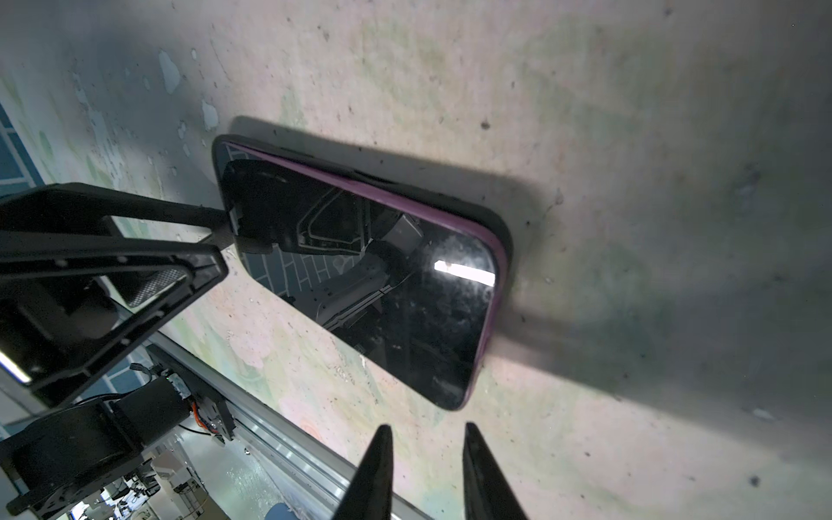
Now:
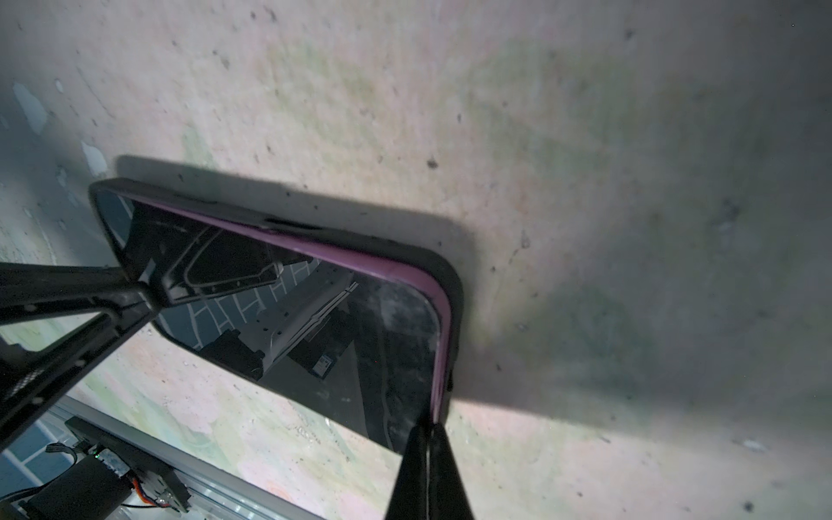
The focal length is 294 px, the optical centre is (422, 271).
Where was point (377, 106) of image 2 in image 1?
[444, 74]
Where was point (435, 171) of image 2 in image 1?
[487, 131]
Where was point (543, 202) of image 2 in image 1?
[578, 162]
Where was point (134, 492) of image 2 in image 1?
[192, 414]
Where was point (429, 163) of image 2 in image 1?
[483, 124]
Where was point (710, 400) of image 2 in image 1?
[721, 364]
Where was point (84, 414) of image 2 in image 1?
[160, 342]
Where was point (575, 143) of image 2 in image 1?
[612, 109]
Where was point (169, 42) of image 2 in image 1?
[285, 19]
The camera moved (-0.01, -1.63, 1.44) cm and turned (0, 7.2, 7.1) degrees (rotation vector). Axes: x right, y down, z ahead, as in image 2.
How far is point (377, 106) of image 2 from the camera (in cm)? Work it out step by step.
In image 1: (444, 74)
Lens distortion: small, but non-square pixels can throw off triangulation
Depth by eye ≈ 7.2 cm
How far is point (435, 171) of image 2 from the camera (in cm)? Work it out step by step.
In image 1: (487, 131)
Lens distortion: small, but non-square pixels can throw off triangulation
Depth by eye ≈ 7.3 cm
